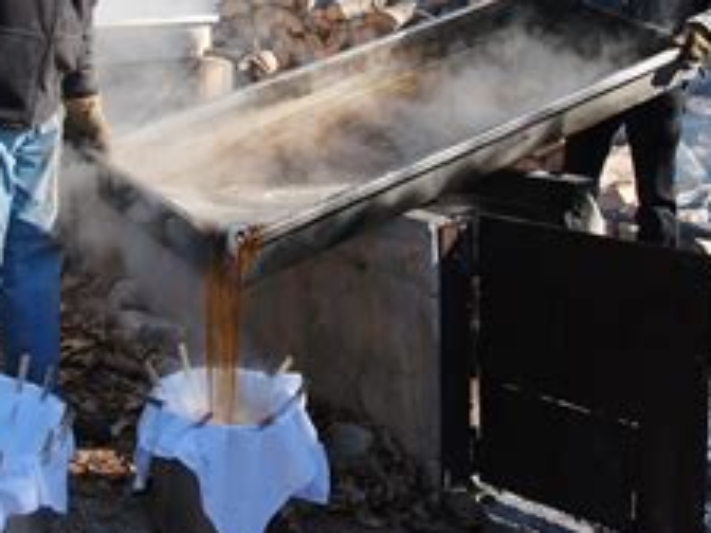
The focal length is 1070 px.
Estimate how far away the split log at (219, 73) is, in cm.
666.0
